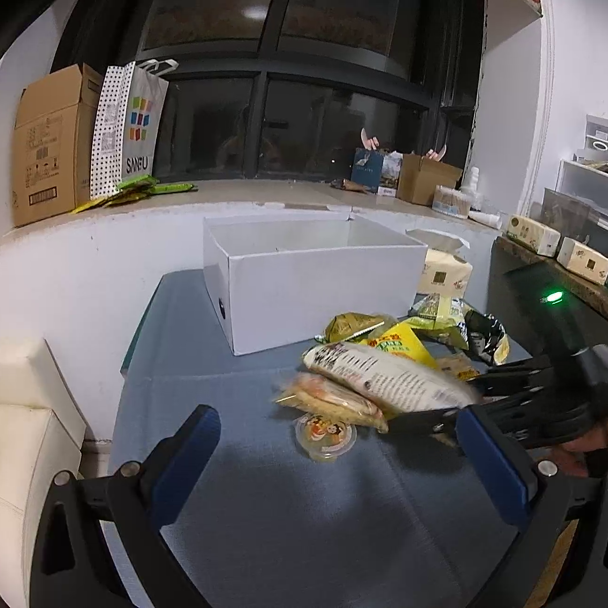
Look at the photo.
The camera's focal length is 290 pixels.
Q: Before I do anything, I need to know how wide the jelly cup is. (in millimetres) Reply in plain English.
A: Side to side, the width of the jelly cup is about 46 mm.
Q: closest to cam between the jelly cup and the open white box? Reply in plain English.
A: Looking at the jelly cup and the open white box, the camera sits closer to the jelly cup.
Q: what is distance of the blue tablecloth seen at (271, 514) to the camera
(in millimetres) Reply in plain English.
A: The range from the camera to the blue tablecloth is 175 mm.
